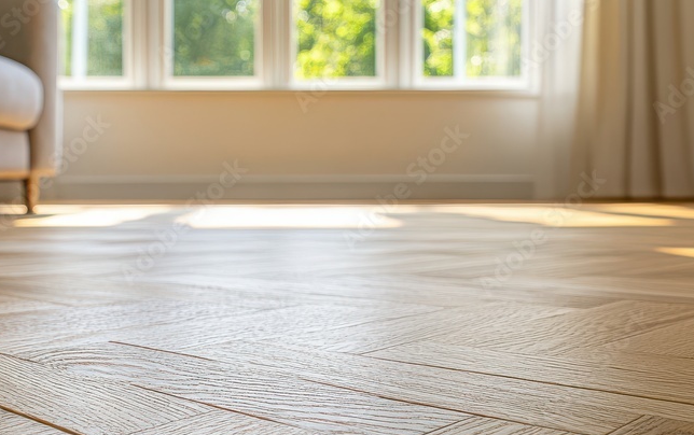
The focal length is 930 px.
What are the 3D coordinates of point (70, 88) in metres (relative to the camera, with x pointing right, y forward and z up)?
(-1.03, 3.37, 0.48)

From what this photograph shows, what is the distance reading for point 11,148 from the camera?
217 cm

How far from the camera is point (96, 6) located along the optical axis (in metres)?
3.46

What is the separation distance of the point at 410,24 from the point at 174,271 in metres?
2.64

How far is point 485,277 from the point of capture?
98cm

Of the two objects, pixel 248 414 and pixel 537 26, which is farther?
pixel 537 26

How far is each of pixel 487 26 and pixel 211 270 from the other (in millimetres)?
2730

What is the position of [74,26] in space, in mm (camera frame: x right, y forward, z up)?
(-1039, 3466, 731)

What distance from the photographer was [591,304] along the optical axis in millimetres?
778

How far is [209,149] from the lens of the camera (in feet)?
11.2

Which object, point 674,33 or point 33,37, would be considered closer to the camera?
point 33,37

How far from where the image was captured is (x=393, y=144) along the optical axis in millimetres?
3455

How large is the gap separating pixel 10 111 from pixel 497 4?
81.4 inches

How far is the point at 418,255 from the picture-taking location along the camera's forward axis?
124 cm

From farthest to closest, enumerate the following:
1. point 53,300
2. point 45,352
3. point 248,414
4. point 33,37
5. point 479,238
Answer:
point 33,37
point 479,238
point 53,300
point 45,352
point 248,414

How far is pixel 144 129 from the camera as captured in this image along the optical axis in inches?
133

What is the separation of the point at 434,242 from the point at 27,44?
1.33m

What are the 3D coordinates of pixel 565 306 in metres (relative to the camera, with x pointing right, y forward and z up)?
(0.18, 0.76, -0.07)

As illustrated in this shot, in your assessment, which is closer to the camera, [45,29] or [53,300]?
[53,300]

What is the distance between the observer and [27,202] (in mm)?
2353

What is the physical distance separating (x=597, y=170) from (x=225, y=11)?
1478mm

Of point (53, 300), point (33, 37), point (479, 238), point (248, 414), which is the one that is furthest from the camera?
point (33, 37)

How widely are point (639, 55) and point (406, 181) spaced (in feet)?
3.04
